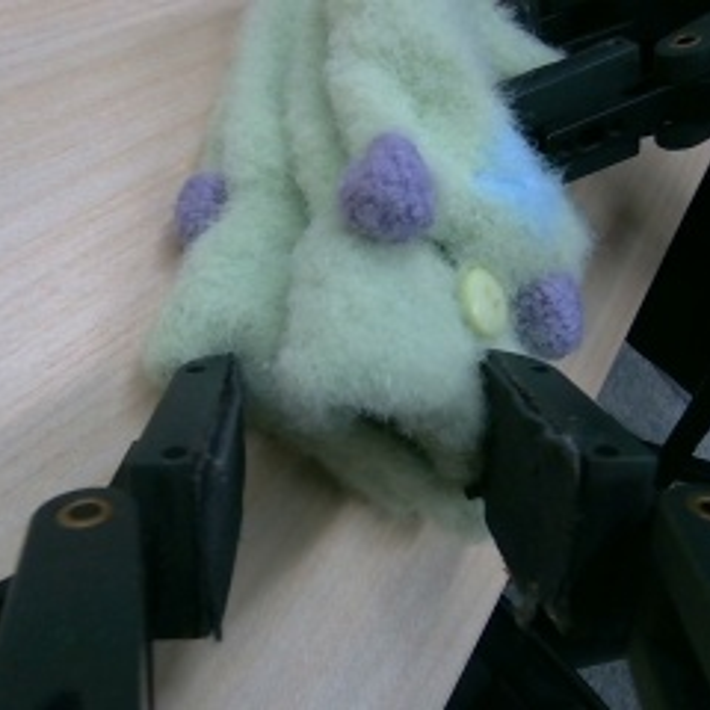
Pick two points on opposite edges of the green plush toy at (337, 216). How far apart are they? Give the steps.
Actual size ≈ 7.5 cm
Endpoints: (204, 166), (577, 308)
Size in pixels = √((577 − 204)² + (308 − 166)²) = 399 px
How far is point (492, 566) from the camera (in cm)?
13.1
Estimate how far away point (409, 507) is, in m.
0.12
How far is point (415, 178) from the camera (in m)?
0.10
